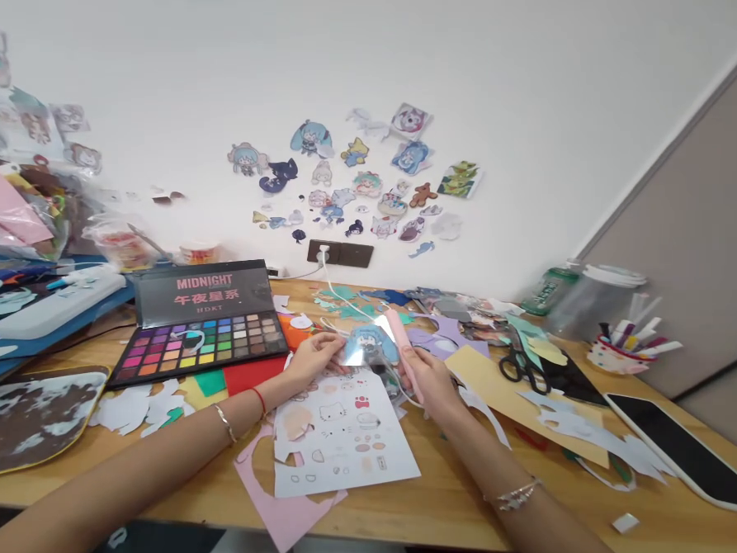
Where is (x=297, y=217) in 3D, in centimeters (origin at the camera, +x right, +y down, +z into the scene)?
(-18.1, -20.0, 63.6)

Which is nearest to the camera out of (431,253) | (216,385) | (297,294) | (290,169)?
(216,385)

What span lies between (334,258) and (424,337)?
34.0 cm

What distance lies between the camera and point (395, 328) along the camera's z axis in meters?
0.425

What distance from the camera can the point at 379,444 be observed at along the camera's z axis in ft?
1.051

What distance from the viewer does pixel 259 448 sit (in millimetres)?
291

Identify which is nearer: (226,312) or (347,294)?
(226,312)

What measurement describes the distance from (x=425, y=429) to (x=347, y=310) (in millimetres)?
326

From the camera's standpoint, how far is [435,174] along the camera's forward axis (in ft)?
1.994

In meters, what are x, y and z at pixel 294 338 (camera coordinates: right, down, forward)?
(-0.131, 0.145, 0.449)

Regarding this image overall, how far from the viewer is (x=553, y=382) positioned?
2.197ft

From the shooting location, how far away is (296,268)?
718mm

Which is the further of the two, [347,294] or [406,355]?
[347,294]

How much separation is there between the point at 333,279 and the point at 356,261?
0.103 meters

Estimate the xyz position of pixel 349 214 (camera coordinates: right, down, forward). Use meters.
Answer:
(-0.050, -0.206, 0.641)

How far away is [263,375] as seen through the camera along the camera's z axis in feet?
1.211

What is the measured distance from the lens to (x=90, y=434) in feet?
0.865

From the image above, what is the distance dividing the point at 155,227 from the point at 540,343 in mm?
956

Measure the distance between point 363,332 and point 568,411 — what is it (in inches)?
13.03

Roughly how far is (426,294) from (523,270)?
0.901ft

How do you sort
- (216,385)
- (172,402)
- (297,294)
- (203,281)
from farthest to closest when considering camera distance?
(297,294)
(203,281)
(216,385)
(172,402)

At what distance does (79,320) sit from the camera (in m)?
0.365

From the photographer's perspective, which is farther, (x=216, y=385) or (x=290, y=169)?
(x=290, y=169)
